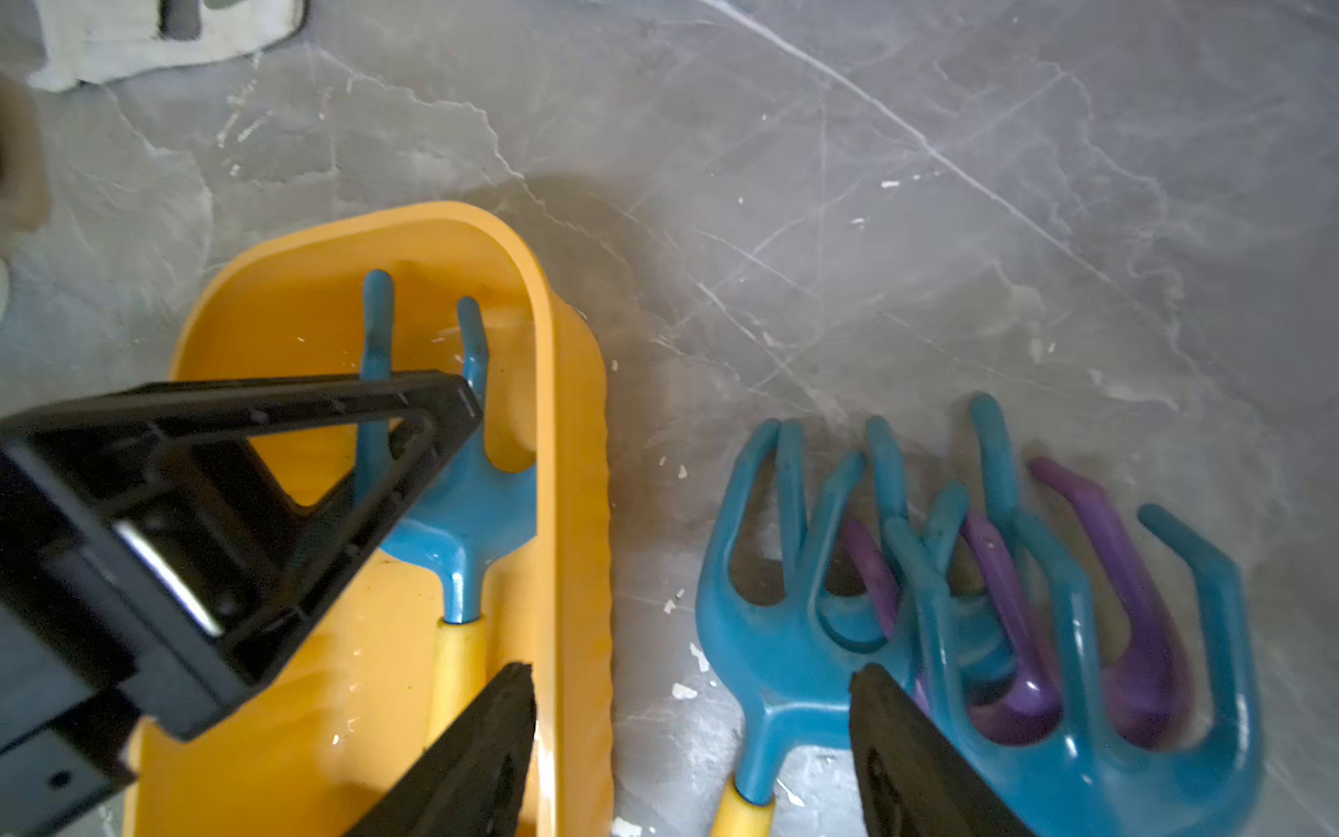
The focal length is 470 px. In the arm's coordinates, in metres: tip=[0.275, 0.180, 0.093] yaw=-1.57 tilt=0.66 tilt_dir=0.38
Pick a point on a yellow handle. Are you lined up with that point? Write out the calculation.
Yellow handle: pixel (462, 640)
Going straight down, the gripper lands at: (735, 612)
Error right in the picture ~ -0.104 m
Error up in the picture ~ -0.016 m
Picture right, in the arm's axes = (cos(yaw), sin(yaw)) = (cos(-1.57), sin(-1.57)) = (0.001, -1.000)
Picture up, in the arm's axes = (-sin(yaw), cos(yaw)) = (1.000, 0.001)
Move = error right * picture right + error up * picture up = -0.104 * (0.001, -1.000) + (-0.016) * (1.000, 0.001) = (-0.016, 0.104) m
Goal = tip + move = (0.275, 0.180) + (-0.016, 0.104) = (0.259, 0.284) m
Length of the move = sqrt((-0.016)**2 + 0.104**2) = 0.105 m
Lined up (within 0.02 m)? 0.105 >= 0.02, so no
